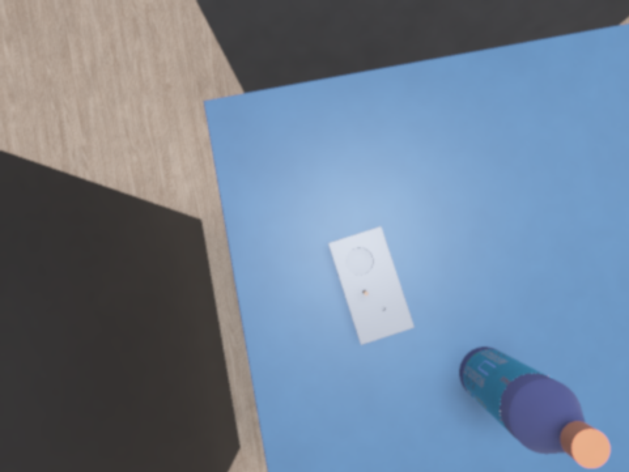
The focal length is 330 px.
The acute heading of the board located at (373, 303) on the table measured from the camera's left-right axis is 72°.
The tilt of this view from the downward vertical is 6°.
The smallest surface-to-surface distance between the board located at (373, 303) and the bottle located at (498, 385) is 81 millimeters.
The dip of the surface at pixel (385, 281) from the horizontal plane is 0°.
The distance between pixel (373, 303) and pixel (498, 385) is 162 millimeters.
